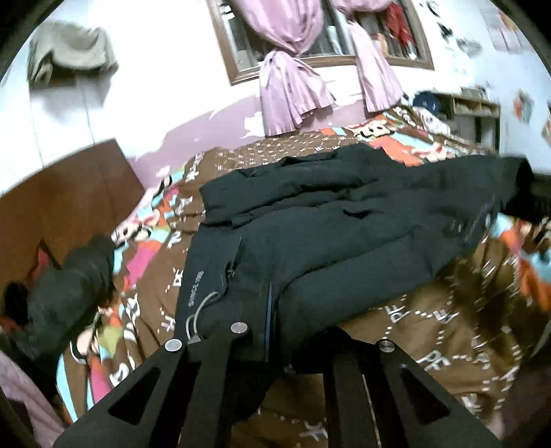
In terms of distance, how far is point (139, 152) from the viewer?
45.99 inches

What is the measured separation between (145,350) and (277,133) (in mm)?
1302

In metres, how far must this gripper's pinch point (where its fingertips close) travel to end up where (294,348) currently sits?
0.05

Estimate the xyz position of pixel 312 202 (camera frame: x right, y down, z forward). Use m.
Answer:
(0.069, -0.058, 0.399)

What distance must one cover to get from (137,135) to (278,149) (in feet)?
3.21

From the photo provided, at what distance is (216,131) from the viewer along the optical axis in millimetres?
1219

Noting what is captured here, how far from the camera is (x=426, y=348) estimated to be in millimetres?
169

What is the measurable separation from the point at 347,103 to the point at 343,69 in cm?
26.1

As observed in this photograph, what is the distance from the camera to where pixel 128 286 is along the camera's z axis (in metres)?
0.43

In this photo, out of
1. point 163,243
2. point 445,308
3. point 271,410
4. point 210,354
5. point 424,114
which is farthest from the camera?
point 424,114

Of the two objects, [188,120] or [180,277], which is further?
[188,120]

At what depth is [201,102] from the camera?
1.10 meters

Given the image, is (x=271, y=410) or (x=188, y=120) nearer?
(x=271, y=410)

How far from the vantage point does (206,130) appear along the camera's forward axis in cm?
120.4

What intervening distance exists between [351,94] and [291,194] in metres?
1.28

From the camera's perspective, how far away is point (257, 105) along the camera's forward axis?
46.36 inches

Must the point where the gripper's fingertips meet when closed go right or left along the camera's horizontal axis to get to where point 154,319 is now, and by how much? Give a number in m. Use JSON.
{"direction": "left", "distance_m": 0.177}

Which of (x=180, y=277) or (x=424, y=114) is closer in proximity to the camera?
(x=180, y=277)

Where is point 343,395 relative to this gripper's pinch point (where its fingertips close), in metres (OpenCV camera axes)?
(0.020, 0.014, -0.084)

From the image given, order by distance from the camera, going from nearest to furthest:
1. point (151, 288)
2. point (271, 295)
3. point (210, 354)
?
1. point (210, 354)
2. point (271, 295)
3. point (151, 288)

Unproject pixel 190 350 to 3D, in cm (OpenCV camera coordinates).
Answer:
(-3.4, 4.7, 7.0)

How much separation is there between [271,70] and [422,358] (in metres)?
1.43

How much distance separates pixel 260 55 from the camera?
1038 mm

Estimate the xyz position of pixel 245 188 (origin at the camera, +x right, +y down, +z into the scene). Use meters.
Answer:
(-0.073, -0.105, 0.492)

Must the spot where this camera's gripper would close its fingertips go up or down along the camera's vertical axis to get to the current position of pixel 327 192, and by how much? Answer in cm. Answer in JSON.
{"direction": "up", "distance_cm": 11.6}

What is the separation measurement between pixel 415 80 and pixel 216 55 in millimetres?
1549

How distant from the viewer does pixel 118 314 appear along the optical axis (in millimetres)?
324
